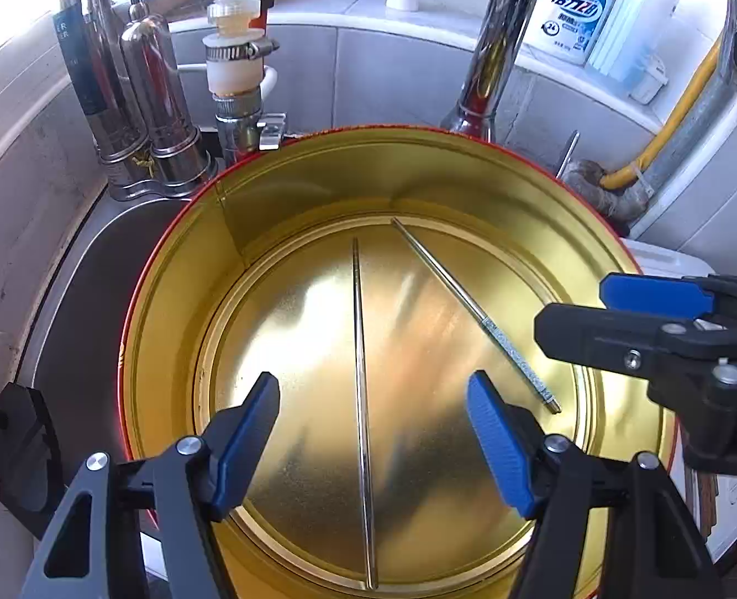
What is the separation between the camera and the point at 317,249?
0.234m

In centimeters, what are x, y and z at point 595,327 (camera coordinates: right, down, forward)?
(6.8, 0.9, 8.5)

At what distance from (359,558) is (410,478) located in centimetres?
5.5

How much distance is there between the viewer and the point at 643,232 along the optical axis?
1.073 ft

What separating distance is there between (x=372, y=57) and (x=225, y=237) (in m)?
0.241

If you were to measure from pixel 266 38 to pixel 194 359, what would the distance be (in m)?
0.180

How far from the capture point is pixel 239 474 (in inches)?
2.95

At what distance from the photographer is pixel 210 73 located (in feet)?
0.394

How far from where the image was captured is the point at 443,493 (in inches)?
6.49

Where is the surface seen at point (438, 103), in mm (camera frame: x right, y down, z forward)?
(74, -208, 311)

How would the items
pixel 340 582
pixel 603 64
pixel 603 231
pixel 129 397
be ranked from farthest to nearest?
pixel 603 64
pixel 603 231
pixel 340 582
pixel 129 397

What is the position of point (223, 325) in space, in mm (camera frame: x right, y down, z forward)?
(-92, 17, 201)

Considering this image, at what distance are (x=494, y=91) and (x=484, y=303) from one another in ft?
0.489

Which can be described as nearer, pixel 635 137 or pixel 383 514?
pixel 383 514

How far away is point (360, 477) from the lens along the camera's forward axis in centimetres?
16.6

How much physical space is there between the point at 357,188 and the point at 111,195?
30.3cm

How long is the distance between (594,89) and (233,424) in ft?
1.354

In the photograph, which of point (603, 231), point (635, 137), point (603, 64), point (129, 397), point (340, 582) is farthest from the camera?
point (635, 137)

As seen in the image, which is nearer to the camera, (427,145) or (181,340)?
(181,340)

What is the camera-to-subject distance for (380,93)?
312 millimetres

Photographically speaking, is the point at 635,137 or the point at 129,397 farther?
the point at 635,137

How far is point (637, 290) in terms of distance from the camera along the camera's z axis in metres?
0.121

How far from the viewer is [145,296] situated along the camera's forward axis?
0.405 feet
